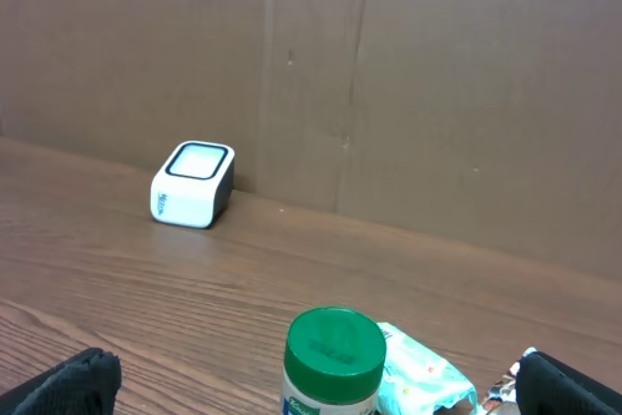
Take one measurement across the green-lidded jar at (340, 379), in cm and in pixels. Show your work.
Physical size ~ 5.8 cm
Endpoints: (284, 375), (378, 382)
Apparent size = sqrt((378 - 284)**2 + (382 - 375)**2) = 94 px
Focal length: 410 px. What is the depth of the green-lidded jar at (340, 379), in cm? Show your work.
Depth = focal length * physical size / apparent size = 410 * 5.8 / 94 = 25.3 cm
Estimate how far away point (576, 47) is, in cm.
48.5
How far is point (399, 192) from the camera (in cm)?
62.2
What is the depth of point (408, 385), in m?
0.294
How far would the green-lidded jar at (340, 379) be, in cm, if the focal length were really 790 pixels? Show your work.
Depth = focal length * physical size / apparent size = 790 * 5.8 / 94 = 48.7 cm
